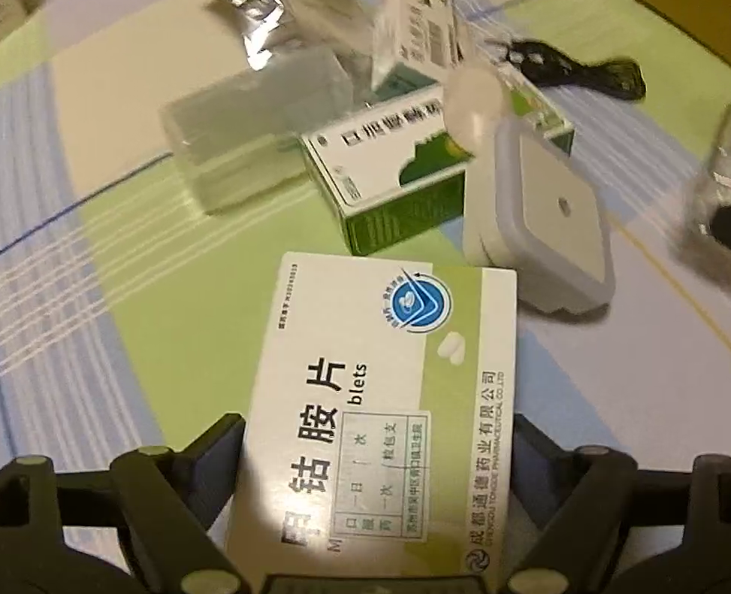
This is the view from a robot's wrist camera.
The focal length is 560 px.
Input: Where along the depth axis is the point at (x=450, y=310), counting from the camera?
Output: 6.1 in
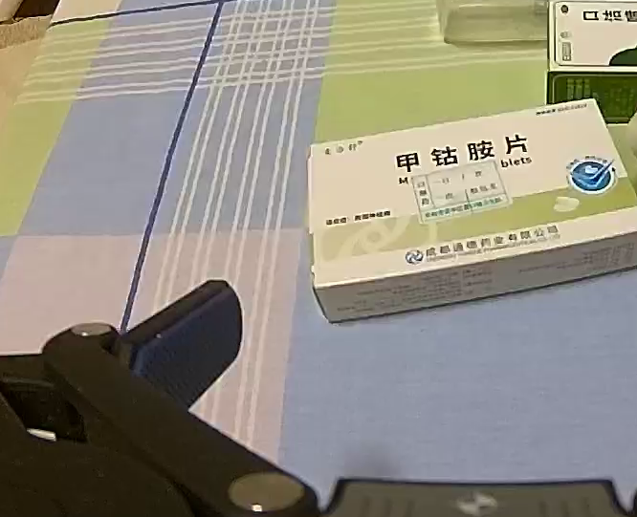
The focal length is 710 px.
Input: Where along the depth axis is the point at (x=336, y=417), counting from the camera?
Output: 9.9 in
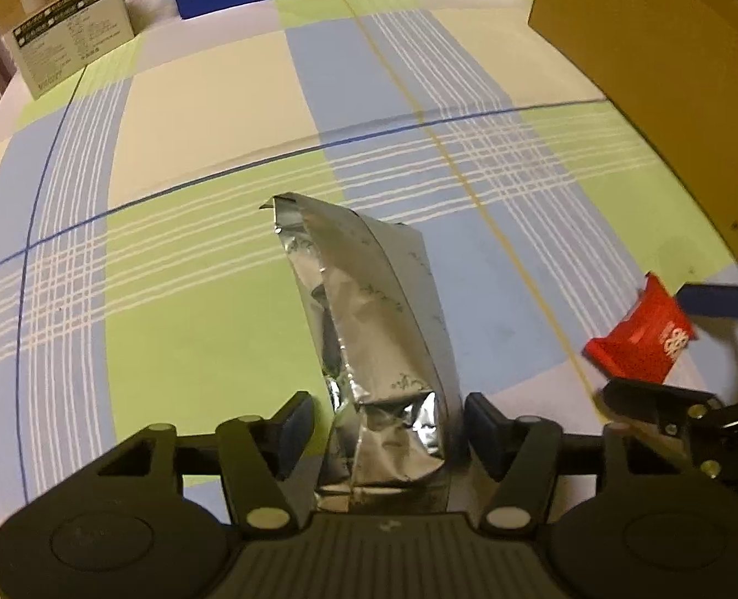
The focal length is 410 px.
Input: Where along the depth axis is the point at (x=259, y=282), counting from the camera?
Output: 7.9 in
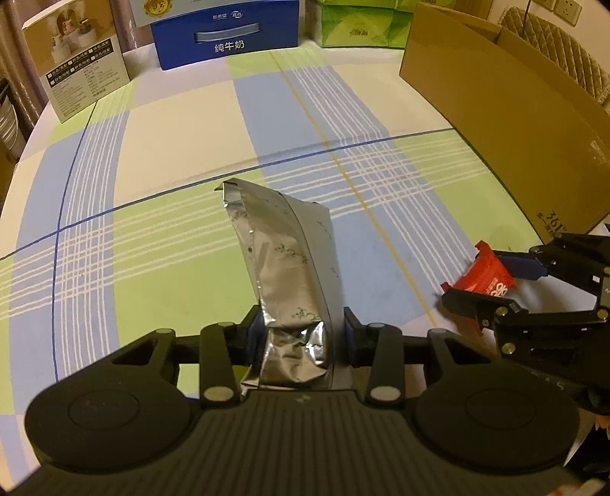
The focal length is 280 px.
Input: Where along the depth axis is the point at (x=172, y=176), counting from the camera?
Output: 9.6 in
